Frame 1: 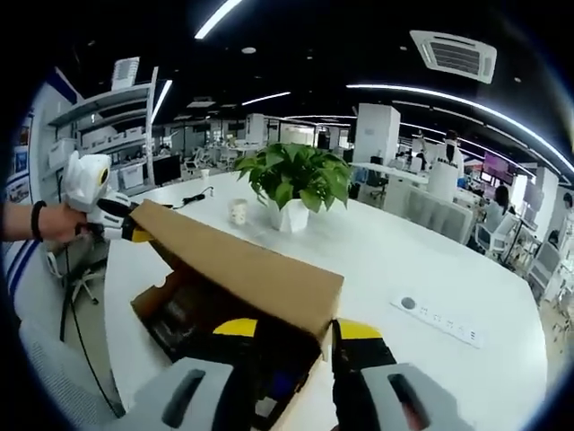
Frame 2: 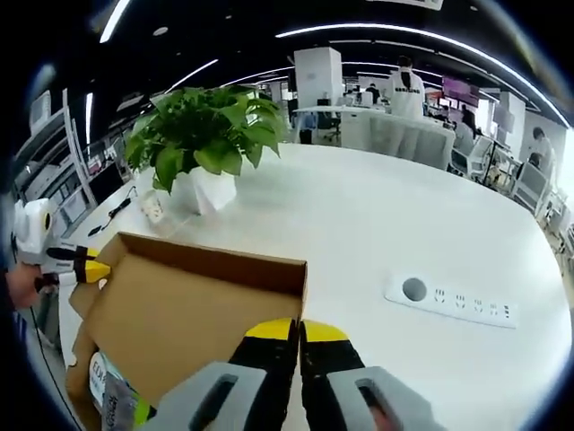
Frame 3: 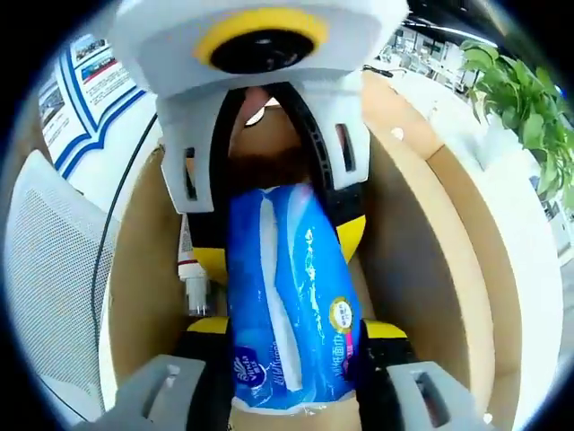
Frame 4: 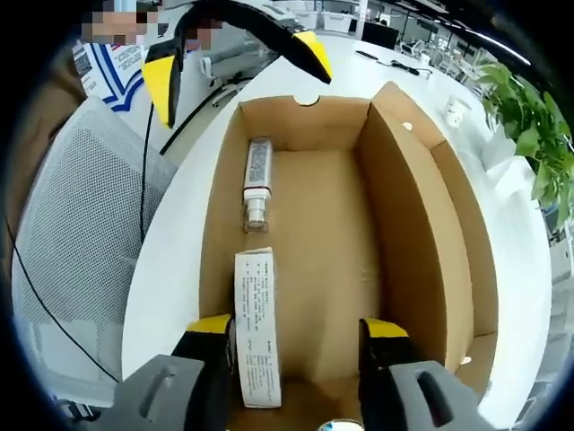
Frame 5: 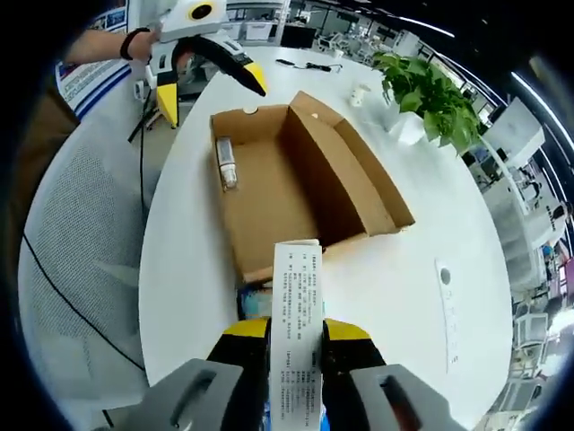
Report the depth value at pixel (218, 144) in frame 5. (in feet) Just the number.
1.0
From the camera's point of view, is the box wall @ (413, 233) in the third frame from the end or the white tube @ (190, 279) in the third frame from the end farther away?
white tube
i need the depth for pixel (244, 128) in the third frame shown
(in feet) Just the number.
0.4
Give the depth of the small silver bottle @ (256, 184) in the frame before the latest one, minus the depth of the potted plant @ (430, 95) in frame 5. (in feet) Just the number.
-0.4
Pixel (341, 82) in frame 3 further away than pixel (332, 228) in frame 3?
no
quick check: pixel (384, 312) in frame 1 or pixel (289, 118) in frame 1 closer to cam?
pixel (384, 312) in frame 1
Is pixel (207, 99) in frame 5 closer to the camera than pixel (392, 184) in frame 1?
yes
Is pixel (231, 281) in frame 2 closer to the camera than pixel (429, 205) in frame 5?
yes
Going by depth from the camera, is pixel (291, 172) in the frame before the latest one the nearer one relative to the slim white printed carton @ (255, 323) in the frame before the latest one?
no
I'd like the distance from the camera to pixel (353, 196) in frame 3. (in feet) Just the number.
0.3
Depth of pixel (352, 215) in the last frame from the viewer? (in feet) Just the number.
0.8
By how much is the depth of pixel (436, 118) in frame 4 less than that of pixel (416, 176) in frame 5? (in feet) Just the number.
0.4
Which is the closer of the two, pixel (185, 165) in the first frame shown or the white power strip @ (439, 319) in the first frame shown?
white power strip @ (439, 319) in the first frame shown
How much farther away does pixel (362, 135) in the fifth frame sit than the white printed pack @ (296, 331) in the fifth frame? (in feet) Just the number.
1.2
